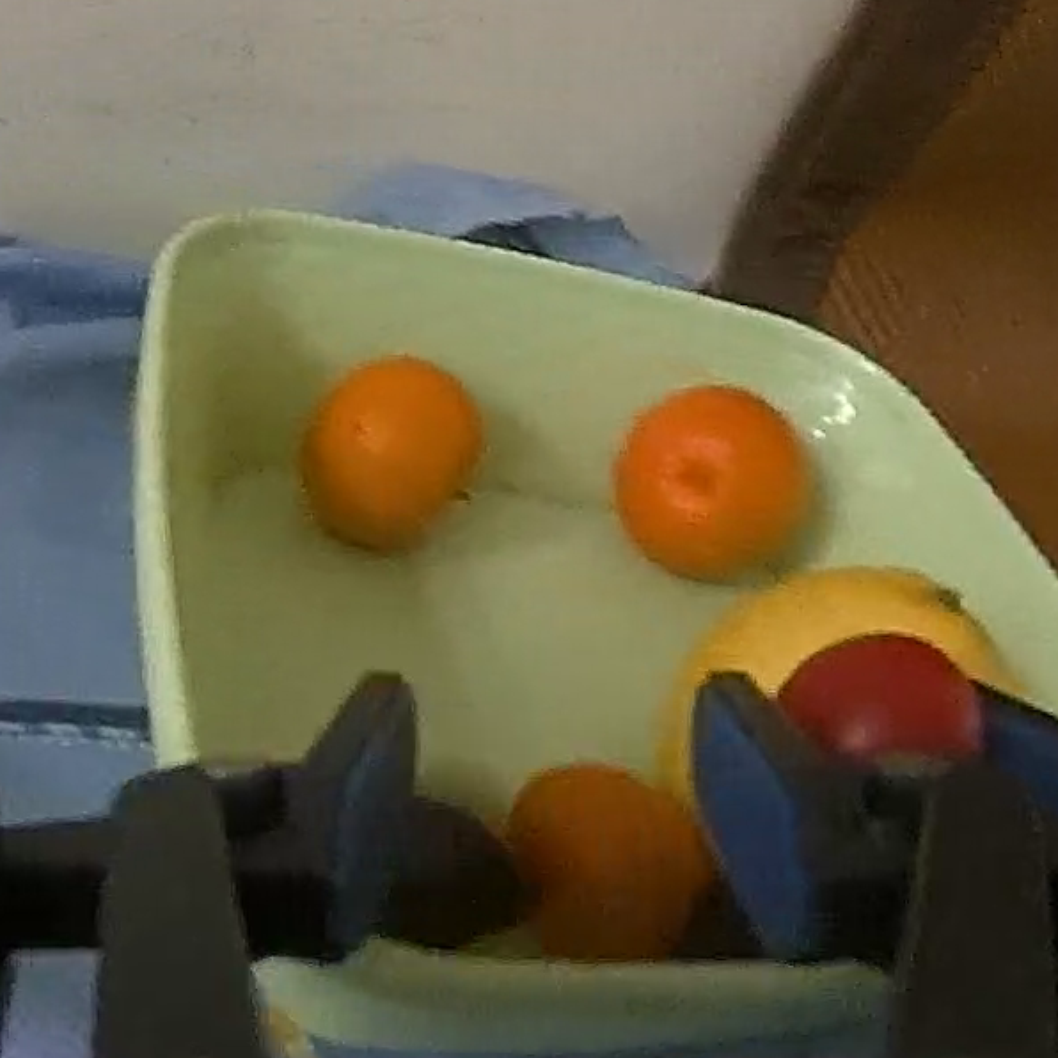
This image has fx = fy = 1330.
Which vertical edge of the picture, right or left, is nearest to the large yellow fruit at (x=773, y=632)? Right.
Would denying that the large yellow fruit at (x=773, y=632) is to the left of the orange at (x=387, y=455) be a mistake? No.
Cutting away the image from the top down, is the orange at (x=387, y=455) gone before the large yellow fruit at (x=773, y=632)? Yes.
